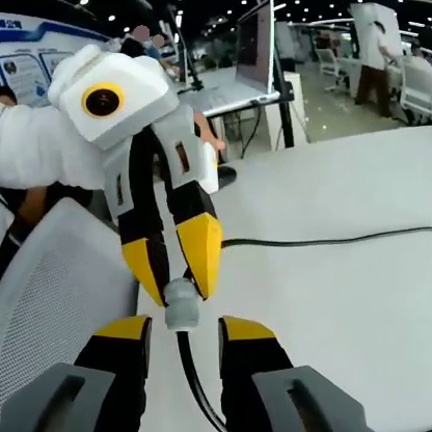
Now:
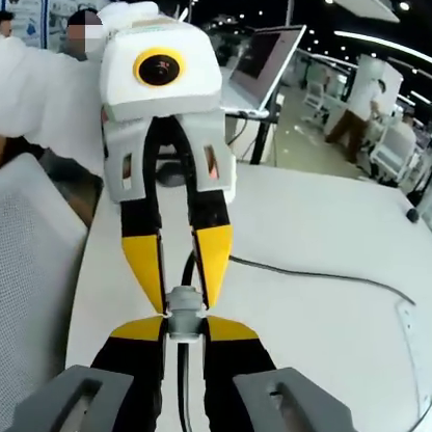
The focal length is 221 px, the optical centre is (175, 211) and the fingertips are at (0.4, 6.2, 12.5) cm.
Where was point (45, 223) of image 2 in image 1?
[95, 253]
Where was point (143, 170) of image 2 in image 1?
[131, 184]
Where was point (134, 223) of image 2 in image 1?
[130, 232]
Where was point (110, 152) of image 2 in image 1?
[107, 177]
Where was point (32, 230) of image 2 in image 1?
[85, 261]
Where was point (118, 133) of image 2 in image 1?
[109, 160]
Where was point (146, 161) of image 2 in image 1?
[135, 175]
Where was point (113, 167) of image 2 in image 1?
[110, 189]
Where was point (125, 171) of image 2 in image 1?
[118, 190]
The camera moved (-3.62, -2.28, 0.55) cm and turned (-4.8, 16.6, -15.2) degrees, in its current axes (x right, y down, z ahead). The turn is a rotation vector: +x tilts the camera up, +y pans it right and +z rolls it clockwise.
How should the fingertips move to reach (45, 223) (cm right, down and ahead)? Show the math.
In image 1: (95, 253)
Lens distortion: too large to triangulate
Estimated depth ~ 27.0 cm
Right of the camera ~ -18.3 cm
Down from the camera ~ 1.7 cm
From the fingertips = (right, down, depth) - fingertips = (-18.3, 1.7, 27.0) - (0.4, 6.2, 12.5) = (-18.7, -4.5, 14.5) cm
Between the fingers? no
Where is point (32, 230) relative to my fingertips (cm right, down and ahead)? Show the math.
In image 1: (85, 261)
Lens distortion: too large to triangulate
Estimated depth ~ 24.8 cm
Right of the camera ~ -19.0 cm
Down from the camera ~ 2.4 cm
From the fingertips = (right, down, depth) - fingertips = (-19.0, 2.4, 24.8) - (0.4, 6.2, 12.5) = (-19.4, -3.8, 12.3) cm
Between the fingers? no
